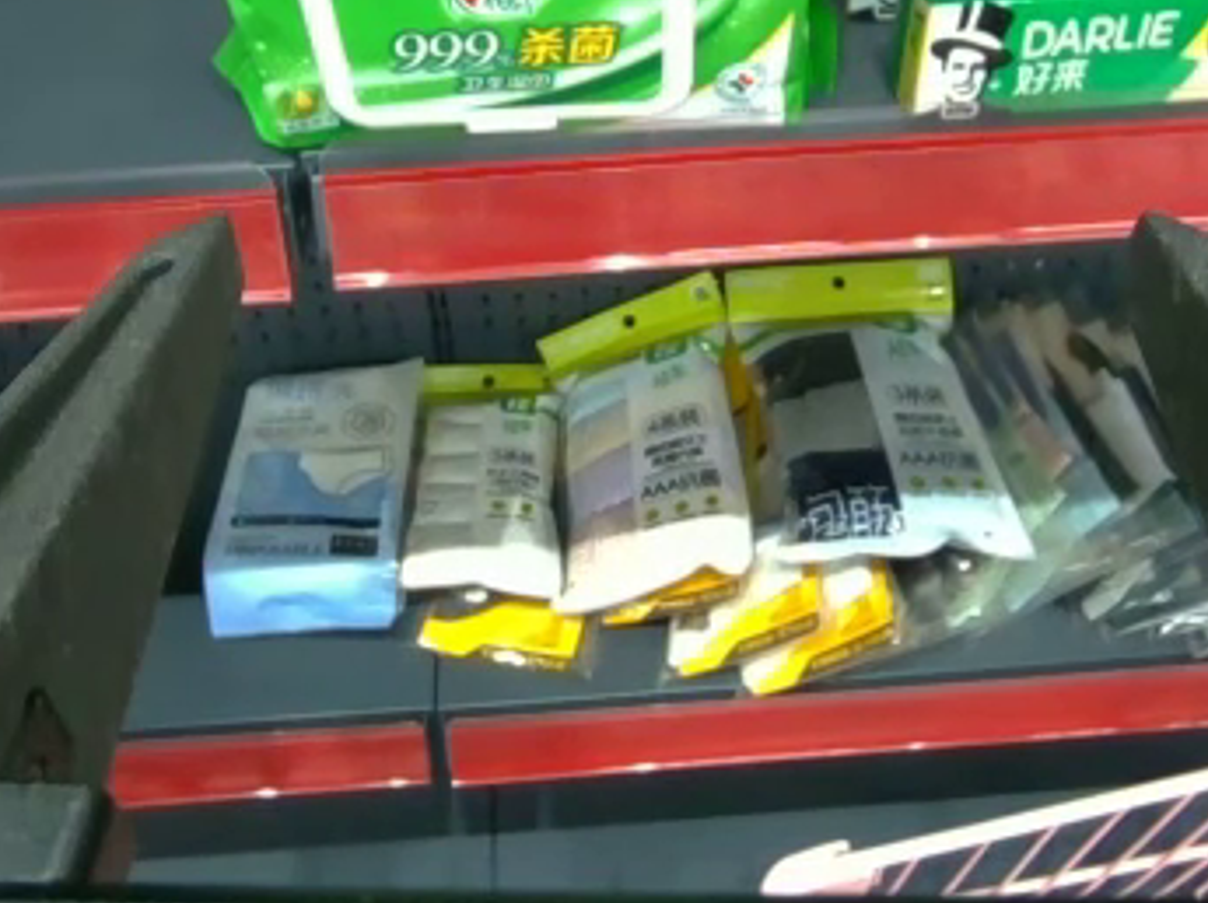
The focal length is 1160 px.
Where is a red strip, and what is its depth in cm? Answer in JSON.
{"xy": [929, 190], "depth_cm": 40.0}
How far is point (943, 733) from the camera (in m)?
0.748
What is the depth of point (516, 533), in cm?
73.2
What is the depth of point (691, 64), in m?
0.357
